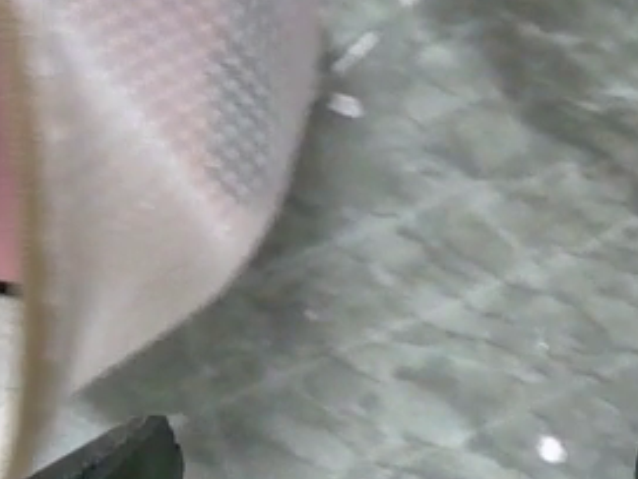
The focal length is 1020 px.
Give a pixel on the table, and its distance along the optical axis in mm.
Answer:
(406, 444), 276 mm

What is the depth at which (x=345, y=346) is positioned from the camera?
0.283m

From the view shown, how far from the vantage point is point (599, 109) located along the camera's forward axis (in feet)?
0.935

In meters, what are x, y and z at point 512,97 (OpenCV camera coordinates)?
(0.056, -0.040, 0.289)

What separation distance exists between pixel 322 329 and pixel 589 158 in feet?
0.293

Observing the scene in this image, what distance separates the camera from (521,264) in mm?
281

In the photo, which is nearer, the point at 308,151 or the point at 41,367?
the point at 41,367

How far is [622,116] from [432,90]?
5.4 cm

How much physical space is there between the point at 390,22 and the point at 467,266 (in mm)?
74

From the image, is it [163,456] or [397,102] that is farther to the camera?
[397,102]

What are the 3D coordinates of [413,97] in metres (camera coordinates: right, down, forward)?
(0.028, -0.040, 0.293)

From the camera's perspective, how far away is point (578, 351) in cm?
27.4

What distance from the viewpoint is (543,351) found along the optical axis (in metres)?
0.276

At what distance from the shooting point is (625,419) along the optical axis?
0.269m

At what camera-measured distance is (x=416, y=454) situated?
27.5 cm

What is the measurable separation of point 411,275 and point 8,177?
4.21 inches

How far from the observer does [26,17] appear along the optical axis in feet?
0.451
